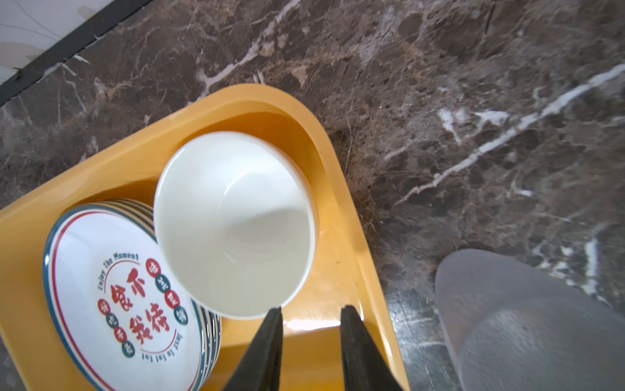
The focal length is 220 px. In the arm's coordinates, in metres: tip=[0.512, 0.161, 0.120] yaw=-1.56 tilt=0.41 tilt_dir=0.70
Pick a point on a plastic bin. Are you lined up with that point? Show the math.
Plastic bin: pixel (333, 267)
Going straight down, the gripper lands at: (340, 238)
Error right in the picture ≈ -0.006 m
Error up in the picture ≈ -0.027 m
Picture right, in the arm's axes = (cos(yaw), sin(yaw)) = (cos(-1.56), sin(-1.56)) = (0.011, -1.000)
Picture up, in the arm's axes = (-sin(yaw), cos(yaw)) = (1.000, 0.011)
Move = error right × picture right + error up × picture up = -0.006 × (0.011, -1.000) + (-0.027) × (1.000, 0.011) = (-0.027, 0.006) m
Goal = tip + move = (0.512, 0.161) + (-0.027, 0.006) = (0.485, 0.167) m
Length of the move = √((-0.027)² + 0.006²) = 0.028 m
Lined up (within 0.02 m)? 0.028 ≥ 0.02, so no
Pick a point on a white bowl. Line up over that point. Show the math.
White bowl: pixel (233, 223)
Going straight down, the gripper lands at: (340, 238)
Error right in the picture ≈ -0.085 m
Error up in the picture ≈ 0.014 m
Picture right, in the arm's axes = (cos(yaw), sin(yaw)) = (cos(-1.56), sin(-1.56)) = (0.011, -1.000)
Picture up, in the arm's axes = (-sin(yaw), cos(yaw)) = (1.000, 0.011)
Move = error right × picture right + error up × picture up = -0.085 × (0.011, -1.000) + 0.014 × (1.000, 0.011) = (0.013, 0.085) m
Goal = tip + move = (0.512, 0.161) + (0.013, 0.085) = (0.525, 0.246) m
Length of the move = √(0.013² + 0.085²) = 0.086 m
Lined up to begin with (within 0.02 m)? 0.086 ≥ 0.02, so no
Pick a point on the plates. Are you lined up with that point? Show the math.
Plates: pixel (111, 287)
Going straight down, the gripper lands at: (340, 238)
Error right in the picture ≈ -0.233 m
Error up in the picture ≈ -0.061 m
Picture right, in the arm's axes = (cos(yaw), sin(yaw)) = (cos(-1.56), sin(-1.56)) = (0.011, -1.000)
Picture up, in the arm's axes = (-sin(yaw), cos(yaw)) = (1.000, 0.011)
Move = error right × picture right + error up × picture up = -0.233 × (0.011, -1.000) + (-0.061) × (1.000, 0.011) = (-0.064, 0.232) m
Goal = tip + move = (0.512, 0.161) + (-0.064, 0.232) = (0.448, 0.393) m
Length of the move = √((-0.064)² + 0.232²) = 0.241 m
Lined up (within 0.02 m)? 0.241 ≥ 0.02, so no
